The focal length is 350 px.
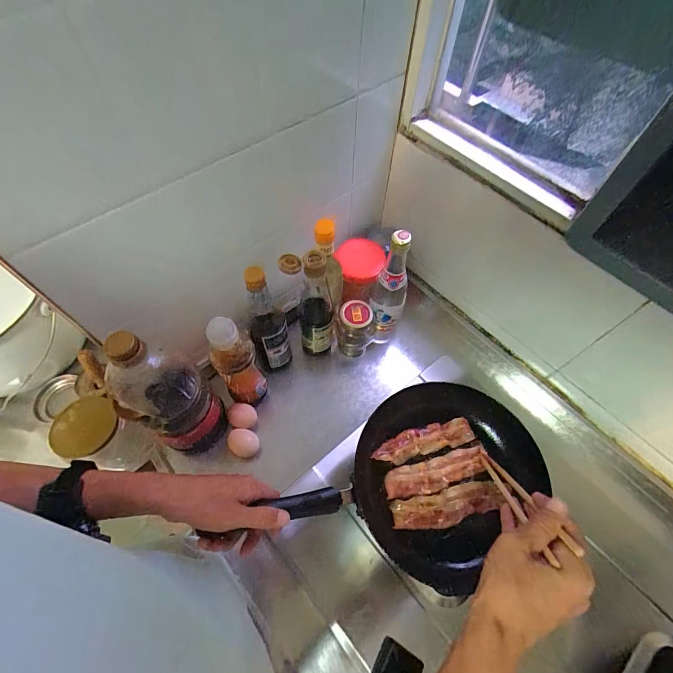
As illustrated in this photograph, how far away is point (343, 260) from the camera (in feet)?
2.41

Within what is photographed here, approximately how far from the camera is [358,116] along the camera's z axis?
602 millimetres

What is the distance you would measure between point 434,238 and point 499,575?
57.6 centimetres

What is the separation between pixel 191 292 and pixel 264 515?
317mm

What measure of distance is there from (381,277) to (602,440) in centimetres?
48.0

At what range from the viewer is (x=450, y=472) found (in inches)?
20.72

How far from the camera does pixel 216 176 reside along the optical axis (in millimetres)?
428

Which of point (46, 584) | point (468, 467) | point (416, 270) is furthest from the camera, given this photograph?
point (416, 270)

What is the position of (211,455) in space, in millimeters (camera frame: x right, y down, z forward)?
(-212, 203, 600)

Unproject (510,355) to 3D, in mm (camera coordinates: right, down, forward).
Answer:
(340, 37, 690)

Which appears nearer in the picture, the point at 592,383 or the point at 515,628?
the point at 515,628

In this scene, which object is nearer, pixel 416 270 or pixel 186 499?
pixel 186 499

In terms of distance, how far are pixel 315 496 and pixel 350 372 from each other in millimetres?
289

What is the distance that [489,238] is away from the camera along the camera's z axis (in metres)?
0.65

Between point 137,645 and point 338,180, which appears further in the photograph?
point 338,180

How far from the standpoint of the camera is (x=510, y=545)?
0.30 m

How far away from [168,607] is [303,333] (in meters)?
0.46

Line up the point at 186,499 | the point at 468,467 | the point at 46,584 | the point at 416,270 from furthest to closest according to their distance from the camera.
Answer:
the point at 416,270
the point at 468,467
the point at 186,499
the point at 46,584

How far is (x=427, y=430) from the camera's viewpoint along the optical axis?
550 mm

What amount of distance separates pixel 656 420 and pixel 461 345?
31.7 centimetres

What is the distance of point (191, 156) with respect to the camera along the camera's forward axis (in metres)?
0.35

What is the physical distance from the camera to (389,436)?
544 millimetres

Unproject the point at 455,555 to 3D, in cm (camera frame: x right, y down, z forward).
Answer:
(15.6, 28.9, 46.4)
